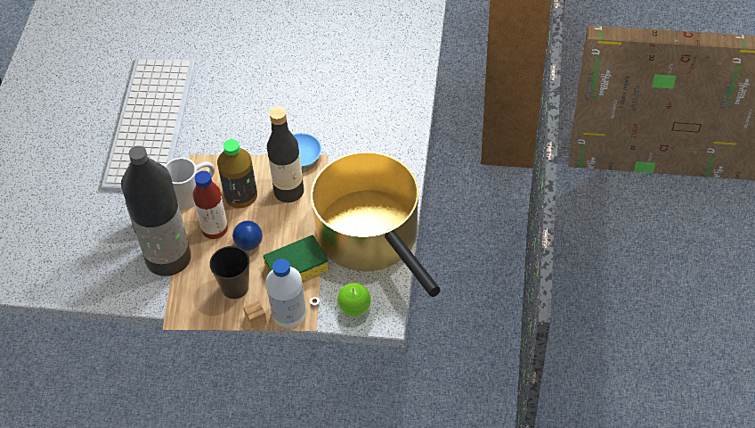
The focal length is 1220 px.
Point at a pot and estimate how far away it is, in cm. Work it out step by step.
Position in the image: (369, 209)
Endpoints: (319, 241), (417, 219)
Size in the image = √((417 − 319)² + (241 − 219)²) = 100 px
True size ≈ 18.9 cm
Depth = focal length × true size ÷ size in the image = 1220 × 18.9 ÷ 100 = 230.6 cm
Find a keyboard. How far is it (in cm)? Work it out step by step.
Position in the image: (150, 114)
Endpoints: (120, 117), (179, 133)
Size in the image = √((179 − 120)² + (133 − 117)²) = 61 px
True size ≈ 13.1 cm
Depth = focal length × true size ÷ size in the image = 1220 × 13.1 ÷ 61 = 262.0 cm
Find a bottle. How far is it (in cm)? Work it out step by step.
Position in the image: (284, 159)
Endpoints: (268, 156), (298, 152)
Size in the image = √((298 − 268)² + (156 − 152)²) = 30 px
True size ≈ 5.9 cm
Depth = focal length × true size ÷ size in the image = 1220 × 5.9 ÷ 30 = 239.9 cm
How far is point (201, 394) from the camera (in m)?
3.058
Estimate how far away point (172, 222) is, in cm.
219.9
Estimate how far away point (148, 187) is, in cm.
211.2
